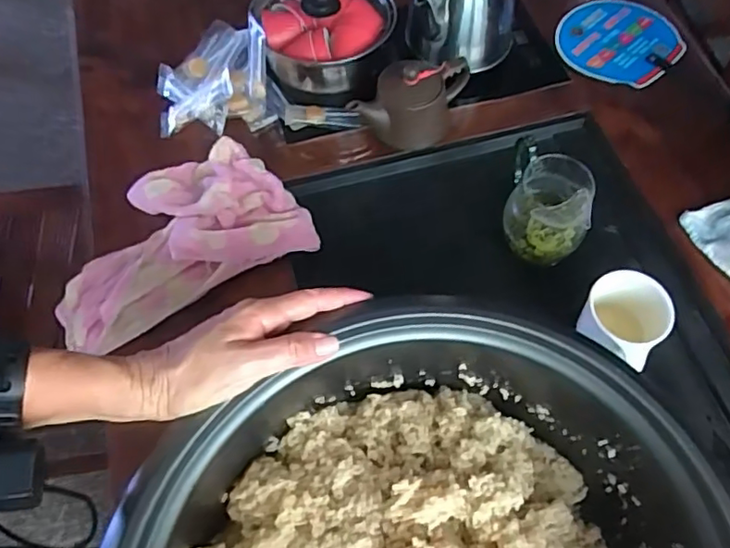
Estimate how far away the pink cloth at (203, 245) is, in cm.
58.4
